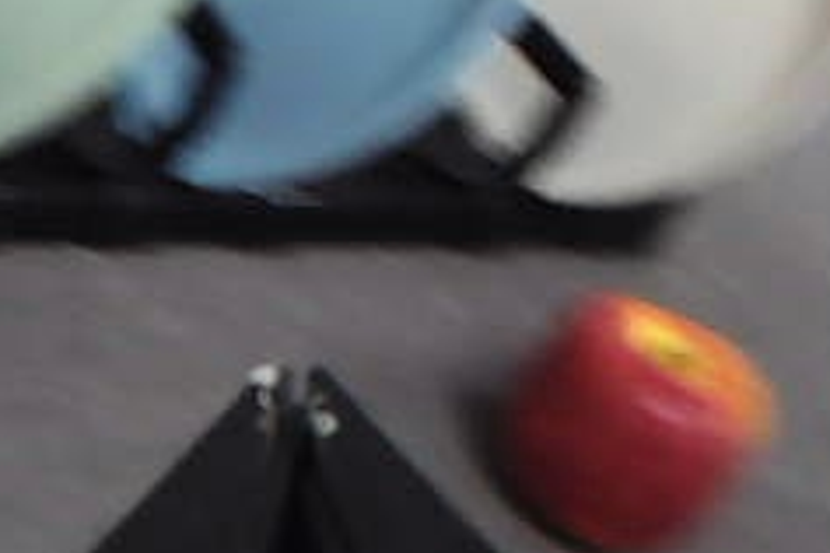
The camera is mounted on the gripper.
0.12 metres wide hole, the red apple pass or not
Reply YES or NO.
YES
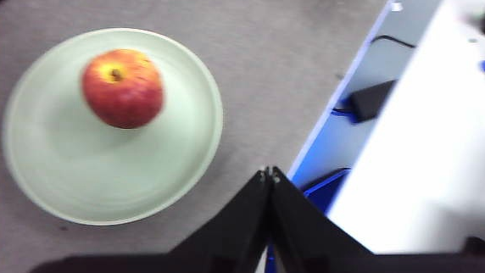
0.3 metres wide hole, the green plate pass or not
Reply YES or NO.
YES
